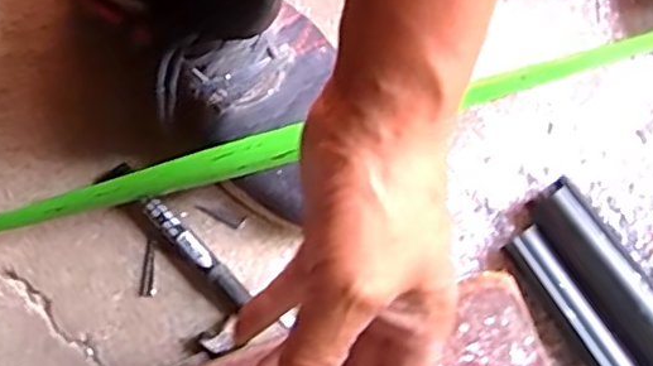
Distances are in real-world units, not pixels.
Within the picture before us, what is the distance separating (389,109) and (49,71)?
1.092 ft

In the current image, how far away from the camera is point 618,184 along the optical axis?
486mm

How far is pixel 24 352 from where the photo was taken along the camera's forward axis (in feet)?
1.53

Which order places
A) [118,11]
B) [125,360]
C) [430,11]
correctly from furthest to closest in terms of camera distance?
[125,360], [118,11], [430,11]

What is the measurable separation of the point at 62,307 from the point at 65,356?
3.1 cm

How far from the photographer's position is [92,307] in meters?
0.47

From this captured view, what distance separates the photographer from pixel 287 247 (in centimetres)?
47.7

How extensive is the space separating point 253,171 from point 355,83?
0.18 meters

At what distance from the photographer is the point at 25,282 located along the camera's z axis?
47.9 cm

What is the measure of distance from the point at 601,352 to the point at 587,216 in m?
0.09

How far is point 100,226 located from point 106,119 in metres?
0.07

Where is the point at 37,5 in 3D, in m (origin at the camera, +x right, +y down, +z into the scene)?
(-0.207, -0.127, 0.530)

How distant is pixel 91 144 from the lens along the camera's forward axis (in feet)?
1.64

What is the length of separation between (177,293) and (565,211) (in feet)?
0.84

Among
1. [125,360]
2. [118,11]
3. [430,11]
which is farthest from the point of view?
[125,360]

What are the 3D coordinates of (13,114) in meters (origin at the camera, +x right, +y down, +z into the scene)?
(-0.214, -0.047, 0.508)

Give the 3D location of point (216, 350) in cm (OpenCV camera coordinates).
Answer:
(-6.9, 10.5, 46.0)

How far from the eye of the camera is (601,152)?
49.0 centimetres

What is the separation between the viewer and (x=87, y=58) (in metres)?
0.52

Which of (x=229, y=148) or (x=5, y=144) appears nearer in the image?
(x=229, y=148)

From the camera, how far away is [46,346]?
0.47 metres

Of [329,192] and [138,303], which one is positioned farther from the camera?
[138,303]

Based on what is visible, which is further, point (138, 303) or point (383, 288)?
point (138, 303)
